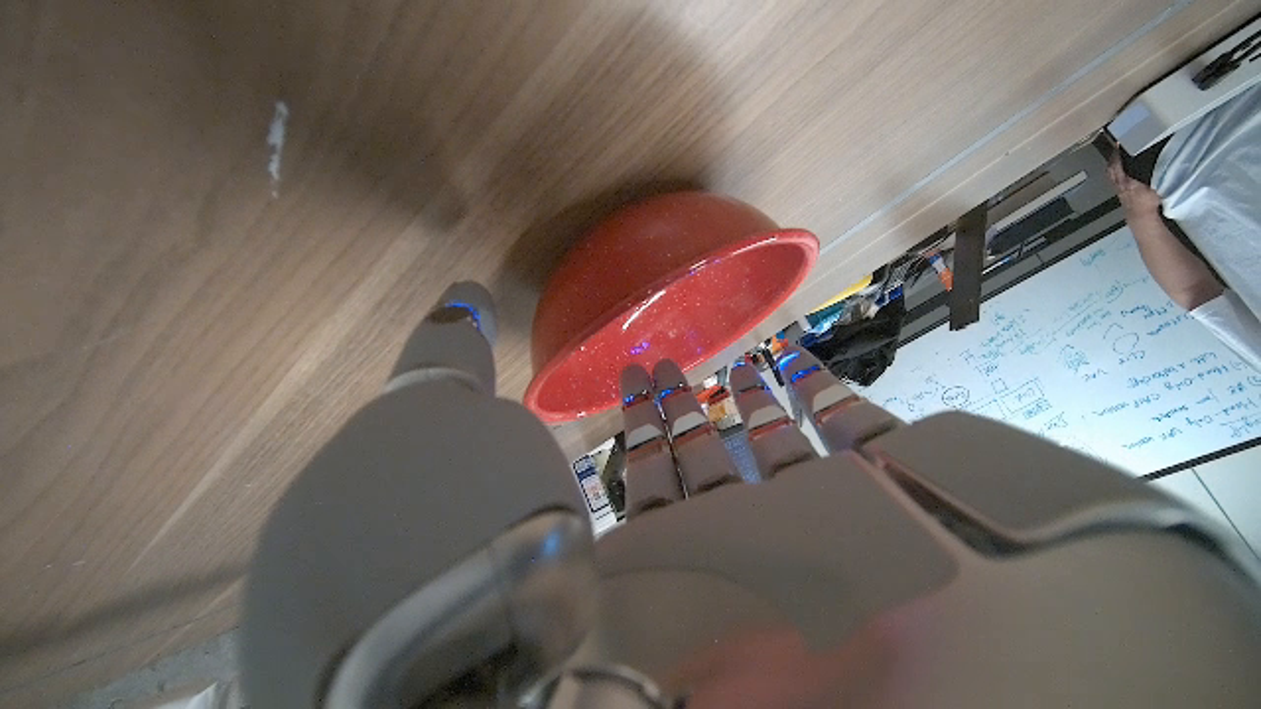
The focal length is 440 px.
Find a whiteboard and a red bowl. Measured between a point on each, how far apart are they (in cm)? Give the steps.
Whiteboard: pixel (1084, 363), depth ≈ 161.6 cm
Red bowl: pixel (684, 266), depth ≈ 15.3 cm
Offset across the image ≈ 165.6 cm
Depth offset = 161.6 − 15.3 = 146.3 cm
Distance = √(offset across the image² + depth offset²) = √(165.6² + 146.3²) = 221.0 cm
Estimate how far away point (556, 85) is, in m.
0.13
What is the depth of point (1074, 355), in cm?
162.7
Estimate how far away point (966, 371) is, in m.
1.79
